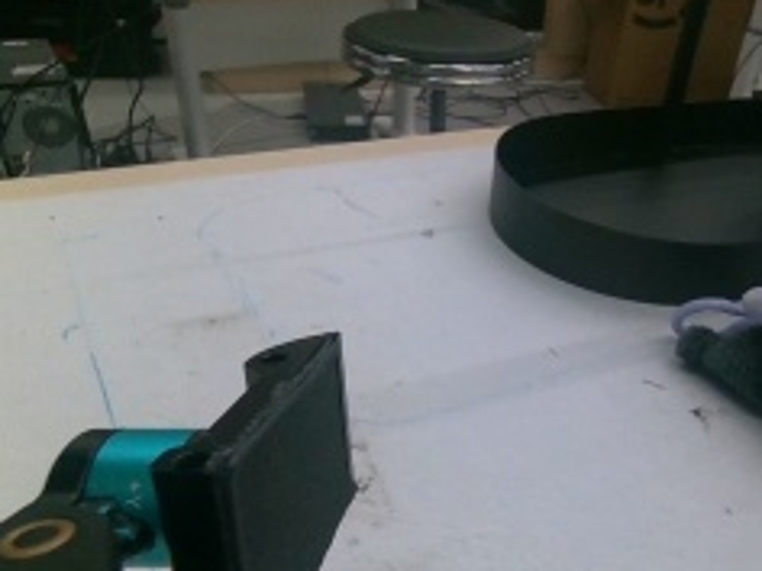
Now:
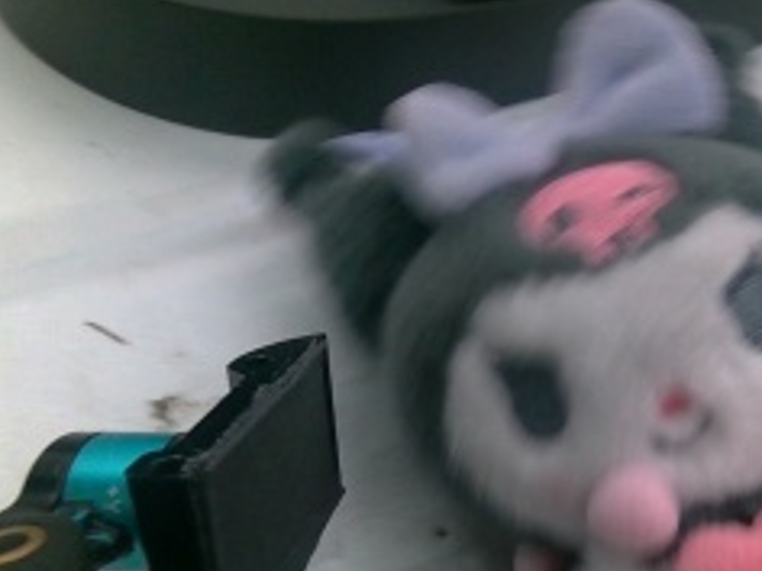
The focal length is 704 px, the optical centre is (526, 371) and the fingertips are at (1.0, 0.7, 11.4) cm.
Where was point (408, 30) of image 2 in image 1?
[745, 256]
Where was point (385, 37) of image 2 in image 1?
[742, 261]
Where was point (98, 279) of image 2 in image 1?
[634, 363]
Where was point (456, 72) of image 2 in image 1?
out of view
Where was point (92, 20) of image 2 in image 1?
[570, 244]
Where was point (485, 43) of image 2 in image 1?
out of view
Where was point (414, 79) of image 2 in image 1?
[752, 281]
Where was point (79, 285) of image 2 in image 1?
[628, 366]
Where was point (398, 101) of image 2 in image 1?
[747, 292]
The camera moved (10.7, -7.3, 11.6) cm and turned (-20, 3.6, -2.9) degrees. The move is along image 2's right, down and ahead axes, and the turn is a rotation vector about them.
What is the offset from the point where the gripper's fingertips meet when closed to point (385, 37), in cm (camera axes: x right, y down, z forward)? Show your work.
Match in image 1: (742, 261)
Lens distortion: small
Corrected for the turn = (742, 261) rotated by (20, -3.6, 2.9) degrees = (730, 0)
Shift in x = 730 - 385 = 345 px
Pixels from centre = 730 - 526 = 204 px
Depth = (focal length · move right - pixels from centre · move ahead) / shift = (704 · 10.7 - 204 · 11.6) / 345 = (7532.8 - 2366.4) / 345 = 5166.4 / 345 = 15.0 cm
Right of the camera = (x - centre x) · depth / focal length = (385 - 526) · 15.0 / 704 = -3.0 cm
Down from the camera = (y - centre y) · depth / focal length = (37 - 371) · 15.0 / 704 = -7.1 cm
From the fingertips = (right, down, depth) - fingertips = (-3.0, -7.1, 15.0) - (1.0, 0.7, 11.4) = (-4.0, -7.8, 3.6) cm
Between the fingers? no
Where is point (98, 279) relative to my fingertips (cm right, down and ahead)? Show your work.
Match in image 1: (634, 363)
Lens distortion: small
Corrected for the turn = (634, 363) rotated by (20, -3.6, 2.9) degrees = (601, 112)
Shift in x = 601 - 98 = 503 px
Pixels from centre = 601 - 526 = 75 px
Depth = (focal length · move right - pixels from centre · move ahead) / shift = (704 · 10.7 - 75 · 11.6) / 503 = (7532.8 - 870) / 503 = 6662.8 / 503 = 13.2 cm
Right of the camera = (x - centre x) · depth / focal length = (98 - 526) · 13.2 / 704 = -8.0 cm
Down from the camera = (y - centre y) · depth / focal length = (279 - 371) · 13.2 / 704 = -1.7 cm
From the fingertips = (right, down, depth) - fingertips = (-8.0, -1.7, 13.2) - (1.0, 0.7, 11.4) = (-9.0, -2.4, 1.8) cm
Between the fingers? no
